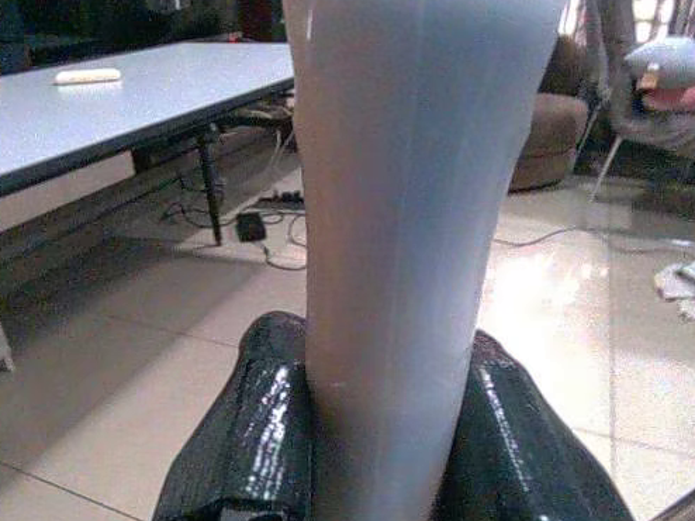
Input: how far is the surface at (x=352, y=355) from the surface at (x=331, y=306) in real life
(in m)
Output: 0.006 m
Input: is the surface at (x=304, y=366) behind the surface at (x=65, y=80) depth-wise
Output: no
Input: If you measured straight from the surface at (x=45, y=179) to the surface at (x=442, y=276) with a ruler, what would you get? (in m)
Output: 0.656 m
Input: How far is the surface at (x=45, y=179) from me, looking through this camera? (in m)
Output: 0.613 m
